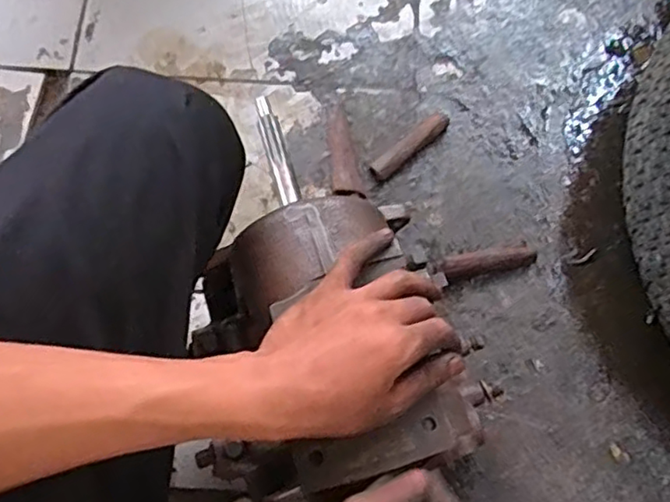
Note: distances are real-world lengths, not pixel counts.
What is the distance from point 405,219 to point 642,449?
33.3 cm

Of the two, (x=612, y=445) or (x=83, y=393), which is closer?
(x=83, y=393)

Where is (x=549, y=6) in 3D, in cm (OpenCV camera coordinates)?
(26.3, -29.9, 75.9)

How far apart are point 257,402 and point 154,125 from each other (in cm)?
17.7

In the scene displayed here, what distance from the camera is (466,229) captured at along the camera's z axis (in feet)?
2.19

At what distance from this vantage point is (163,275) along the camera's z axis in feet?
1.23

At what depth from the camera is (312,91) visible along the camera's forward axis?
0.72m

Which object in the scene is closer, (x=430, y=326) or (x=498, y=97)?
(x=430, y=326)

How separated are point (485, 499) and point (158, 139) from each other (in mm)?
443

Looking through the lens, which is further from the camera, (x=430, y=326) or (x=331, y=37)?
(x=331, y=37)

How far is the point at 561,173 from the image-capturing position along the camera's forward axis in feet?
2.27

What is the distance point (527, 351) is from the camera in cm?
62.7

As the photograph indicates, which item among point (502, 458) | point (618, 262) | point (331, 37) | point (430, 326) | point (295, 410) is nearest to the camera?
point (295, 410)

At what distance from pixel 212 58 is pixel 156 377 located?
49.7cm

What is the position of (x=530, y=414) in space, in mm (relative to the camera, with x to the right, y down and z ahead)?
(192, 160, 608)

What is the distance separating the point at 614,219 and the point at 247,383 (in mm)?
486

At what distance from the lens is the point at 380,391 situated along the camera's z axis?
14.59 inches

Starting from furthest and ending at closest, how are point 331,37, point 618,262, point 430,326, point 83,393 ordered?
point 331,37 > point 618,262 > point 430,326 > point 83,393

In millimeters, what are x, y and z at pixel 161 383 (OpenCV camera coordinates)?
(-91, 70, 326)

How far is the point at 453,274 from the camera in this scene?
2.092ft

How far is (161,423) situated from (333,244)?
0.561 feet

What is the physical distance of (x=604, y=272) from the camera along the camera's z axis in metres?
0.65

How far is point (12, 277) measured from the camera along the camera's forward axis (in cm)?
33.3
